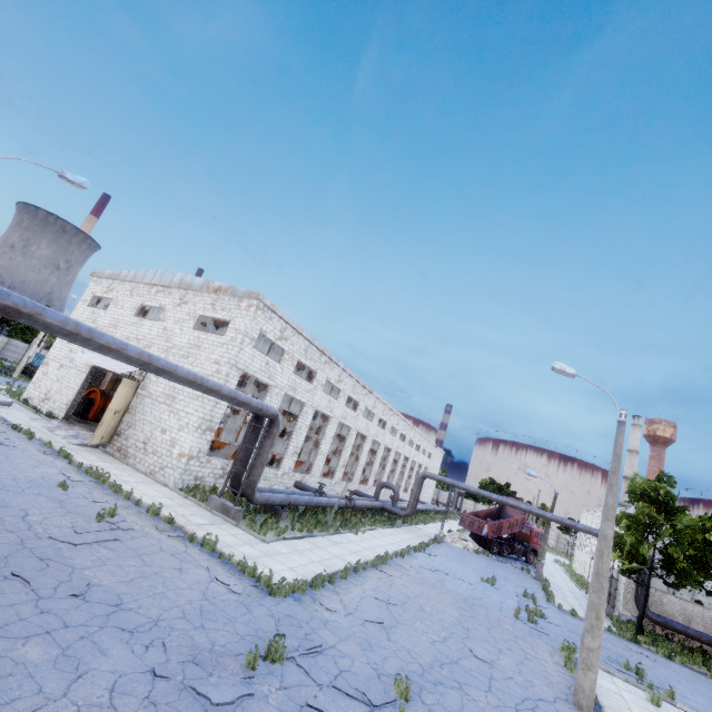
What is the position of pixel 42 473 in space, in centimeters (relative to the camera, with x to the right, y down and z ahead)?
(-1201, 450, 1366)

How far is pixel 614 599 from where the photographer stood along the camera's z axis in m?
27.9

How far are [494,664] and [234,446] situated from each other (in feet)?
67.2

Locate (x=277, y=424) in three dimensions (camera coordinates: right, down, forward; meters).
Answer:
(-3.86, 3.37, 17.53)

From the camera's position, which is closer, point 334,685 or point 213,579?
point 334,685

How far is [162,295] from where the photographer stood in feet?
81.8

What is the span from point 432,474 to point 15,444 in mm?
28845

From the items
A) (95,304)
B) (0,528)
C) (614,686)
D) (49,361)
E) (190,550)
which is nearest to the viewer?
(0,528)

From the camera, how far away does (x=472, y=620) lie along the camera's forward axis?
14.3 meters

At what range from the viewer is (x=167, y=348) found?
22562 millimetres

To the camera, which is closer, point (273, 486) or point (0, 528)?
point (0, 528)

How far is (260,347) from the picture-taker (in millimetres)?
32031

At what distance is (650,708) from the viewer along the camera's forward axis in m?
11.9

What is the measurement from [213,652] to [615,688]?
14.5 metres

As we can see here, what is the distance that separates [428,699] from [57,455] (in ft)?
58.2

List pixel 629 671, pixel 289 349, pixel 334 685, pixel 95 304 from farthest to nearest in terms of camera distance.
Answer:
pixel 95 304 > pixel 289 349 > pixel 629 671 > pixel 334 685

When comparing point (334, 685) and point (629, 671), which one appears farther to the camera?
point (629, 671)

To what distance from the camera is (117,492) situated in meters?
14.3

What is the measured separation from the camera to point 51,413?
24.0 m

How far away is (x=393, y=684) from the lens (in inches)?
321

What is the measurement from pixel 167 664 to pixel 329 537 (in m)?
13.8

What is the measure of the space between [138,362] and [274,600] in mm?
8116

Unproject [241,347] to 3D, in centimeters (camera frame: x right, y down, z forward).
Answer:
(-658, -48, 2053)
